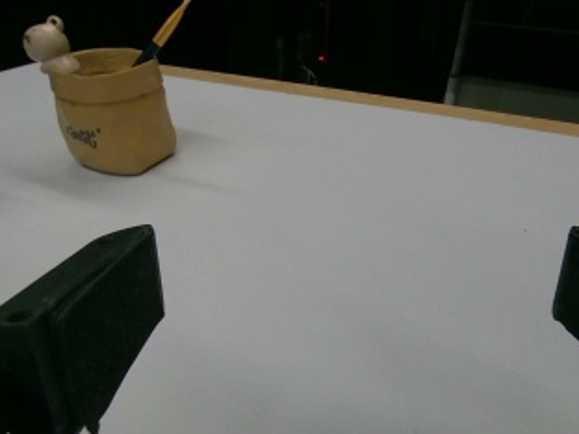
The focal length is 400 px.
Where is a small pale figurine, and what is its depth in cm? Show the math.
Pixel: (47, 43)
Endpoints: (28, 57), (67, 41)
Size in pixels = √((67 − 28)² + (57 − 41)²) = 42 px
True size ≈ 2.8 cm
Depth = focal length × true size ÷ size in pixels = 400 × 2.8 ÷ 42 = 26.7 cm
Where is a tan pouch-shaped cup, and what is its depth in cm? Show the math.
Pixel: (112, 106)
Endpoints: (61, 124), (163, 99)
Size in pixels = √((163 − 61)² + (124 − 99)²) = 105 px
True size ≈ 7.7 cm
Depth = focal length × true size ÷ size in pixels = 400 × 7.7 ÷ 105 = 29.3 cm
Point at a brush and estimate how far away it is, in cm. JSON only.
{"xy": [166, 30], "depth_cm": 28.2}
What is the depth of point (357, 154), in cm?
33.5
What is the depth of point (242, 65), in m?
1.551
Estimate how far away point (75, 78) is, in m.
0.265
